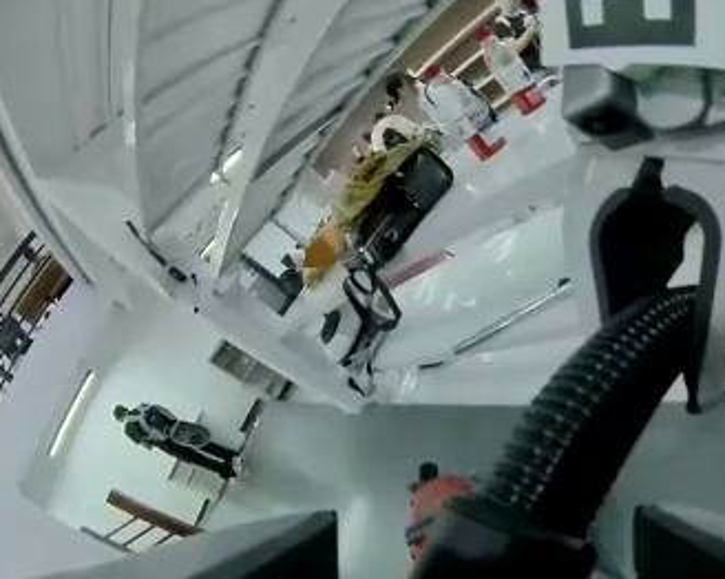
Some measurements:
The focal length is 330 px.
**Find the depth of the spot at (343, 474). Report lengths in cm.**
186.2

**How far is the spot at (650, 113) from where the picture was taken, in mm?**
93

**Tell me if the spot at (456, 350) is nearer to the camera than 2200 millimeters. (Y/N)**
Y

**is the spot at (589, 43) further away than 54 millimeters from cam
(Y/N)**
Y

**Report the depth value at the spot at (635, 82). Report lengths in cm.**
9.6

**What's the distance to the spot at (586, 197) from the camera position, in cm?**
13.0

